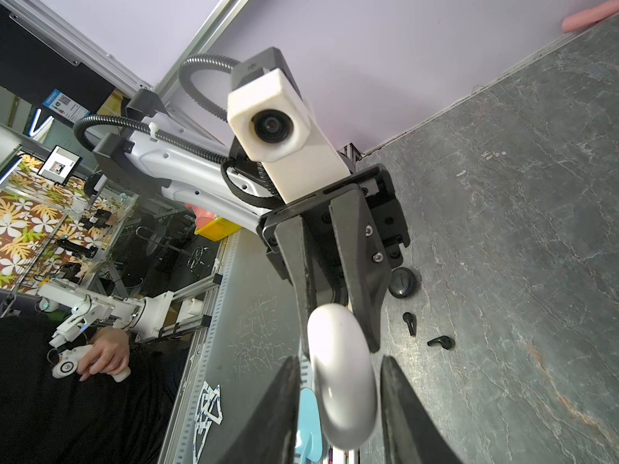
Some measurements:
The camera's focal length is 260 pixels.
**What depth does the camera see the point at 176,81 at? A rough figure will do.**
59 cm

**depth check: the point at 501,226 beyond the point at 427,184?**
no

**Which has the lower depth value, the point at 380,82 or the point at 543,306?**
the point at 543,306

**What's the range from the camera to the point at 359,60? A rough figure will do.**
51 cm

